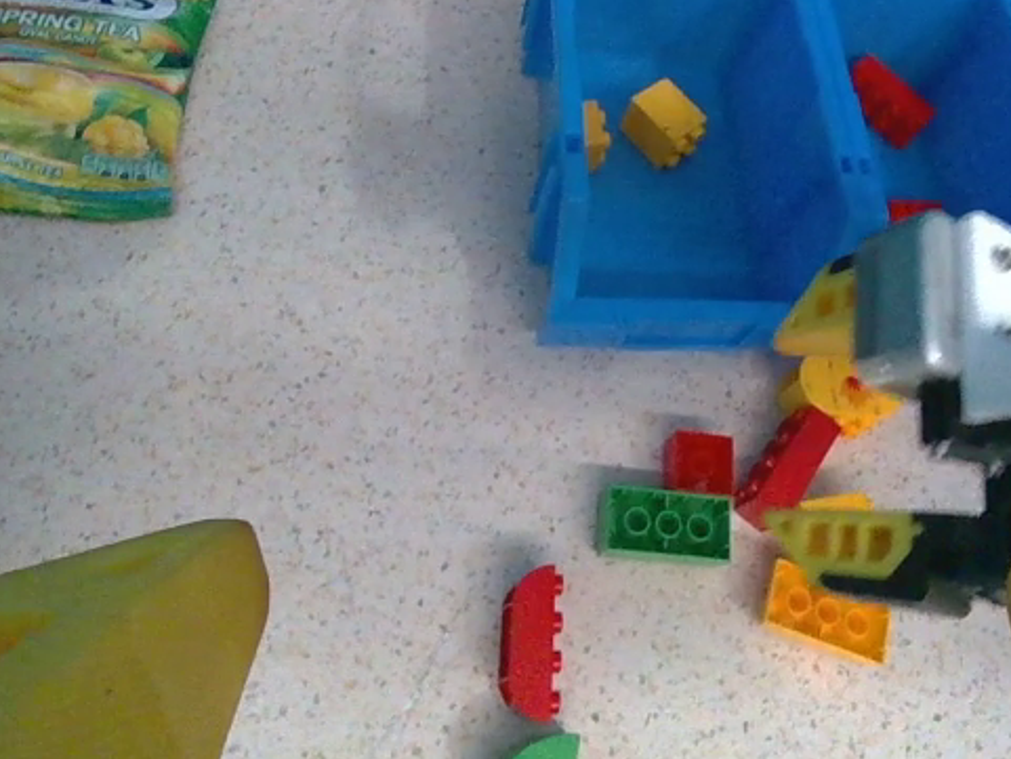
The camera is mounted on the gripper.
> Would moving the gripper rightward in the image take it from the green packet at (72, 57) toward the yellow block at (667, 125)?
yes
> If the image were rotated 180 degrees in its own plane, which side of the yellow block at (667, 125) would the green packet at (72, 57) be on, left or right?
right
